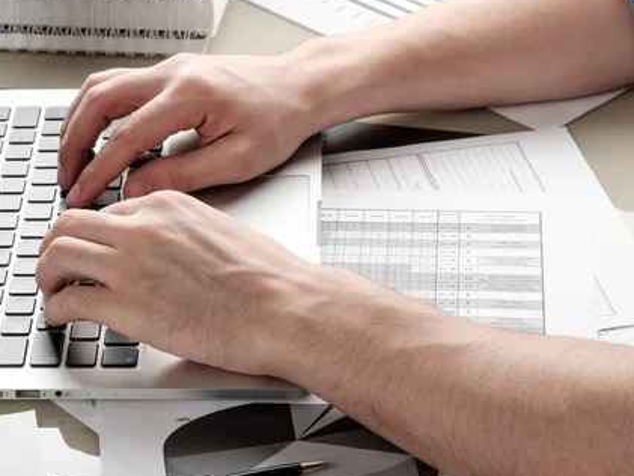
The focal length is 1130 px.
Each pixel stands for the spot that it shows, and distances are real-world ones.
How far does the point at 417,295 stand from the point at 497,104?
0.27m

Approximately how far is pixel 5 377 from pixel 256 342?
0.18 meters

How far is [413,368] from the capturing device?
76cm

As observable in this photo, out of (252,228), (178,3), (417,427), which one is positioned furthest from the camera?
(178,3)

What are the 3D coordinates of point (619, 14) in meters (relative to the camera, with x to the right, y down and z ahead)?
(0.28, -0.21, 1.06)

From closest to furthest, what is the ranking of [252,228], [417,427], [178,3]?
[417,427] → [252,228] → [178,3]

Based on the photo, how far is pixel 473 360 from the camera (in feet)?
2.46

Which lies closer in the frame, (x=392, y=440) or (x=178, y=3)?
(x=392, y=440)

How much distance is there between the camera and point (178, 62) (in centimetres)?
97

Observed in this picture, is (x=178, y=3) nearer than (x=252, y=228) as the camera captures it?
No

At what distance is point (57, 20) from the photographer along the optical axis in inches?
43.4

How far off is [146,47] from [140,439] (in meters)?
0.47

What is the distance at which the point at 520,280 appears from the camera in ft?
2.88

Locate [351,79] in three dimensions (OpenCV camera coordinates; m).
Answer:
(0.03, -0.14, 1.01)

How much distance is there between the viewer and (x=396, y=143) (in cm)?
102

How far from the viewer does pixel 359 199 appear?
949mm

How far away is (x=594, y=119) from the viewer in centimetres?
104

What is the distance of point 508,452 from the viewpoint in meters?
0.71

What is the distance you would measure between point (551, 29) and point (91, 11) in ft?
1.44

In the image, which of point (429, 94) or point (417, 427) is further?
point (429, 94)

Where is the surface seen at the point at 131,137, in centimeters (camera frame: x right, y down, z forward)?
(-15, -8, 92)

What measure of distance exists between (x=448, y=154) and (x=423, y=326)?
0.26 metres

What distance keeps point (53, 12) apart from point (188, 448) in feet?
1.72
